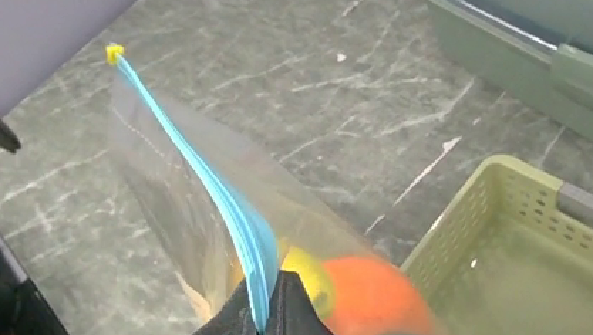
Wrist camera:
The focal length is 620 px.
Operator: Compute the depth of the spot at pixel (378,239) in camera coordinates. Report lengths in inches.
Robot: About 23.7 inches.
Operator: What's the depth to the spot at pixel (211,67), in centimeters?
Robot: About 78.3 centimeters.
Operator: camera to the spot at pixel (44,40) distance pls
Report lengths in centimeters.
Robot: About 85.3 centimeters.
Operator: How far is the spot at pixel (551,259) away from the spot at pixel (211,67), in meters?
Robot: About 0.460 meters.
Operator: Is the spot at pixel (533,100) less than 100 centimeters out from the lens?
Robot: Yes.
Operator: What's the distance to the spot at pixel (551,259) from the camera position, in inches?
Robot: About 21.5 inches.
